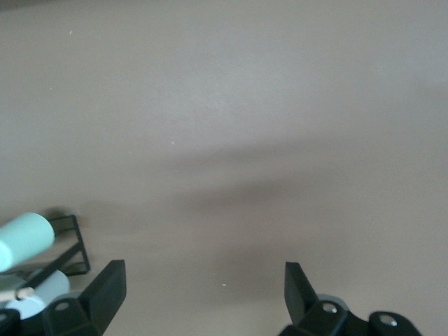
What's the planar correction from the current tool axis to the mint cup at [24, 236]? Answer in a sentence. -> The in-plane displacement from the gripper axis to the mint cup at [24, 236] amounts to 0.310 m to the left and 0.080 m down.
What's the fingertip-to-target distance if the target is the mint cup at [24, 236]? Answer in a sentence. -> The separation between the fingertips and the mint cup at [24, 236] measures 0.414 m.
